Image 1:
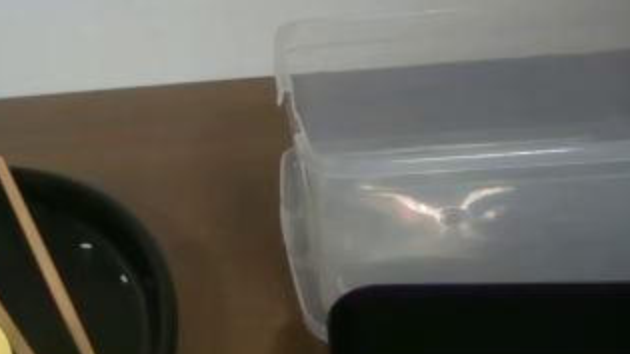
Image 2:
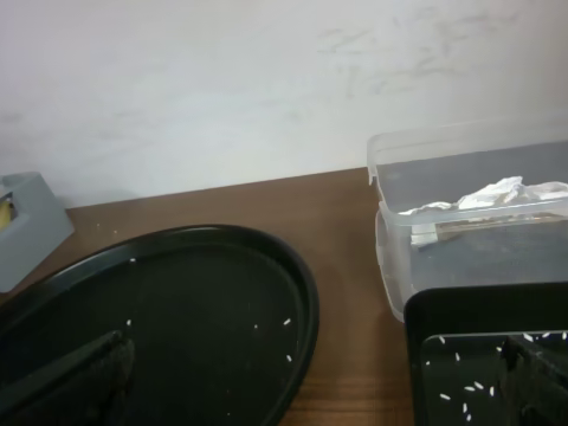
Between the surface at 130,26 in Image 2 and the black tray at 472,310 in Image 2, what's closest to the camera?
the black tray at 472,310 in Image 2

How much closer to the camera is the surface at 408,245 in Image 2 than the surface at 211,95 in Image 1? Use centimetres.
31.9 cm

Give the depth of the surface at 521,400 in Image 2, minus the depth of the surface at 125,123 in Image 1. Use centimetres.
-46.1 cm

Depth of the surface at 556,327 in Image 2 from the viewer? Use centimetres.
26.7 cm

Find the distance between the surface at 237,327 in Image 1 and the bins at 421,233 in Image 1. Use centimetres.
11.1 cm

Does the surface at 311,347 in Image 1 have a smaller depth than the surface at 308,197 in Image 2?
yep

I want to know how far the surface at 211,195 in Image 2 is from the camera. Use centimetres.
64.0 cm

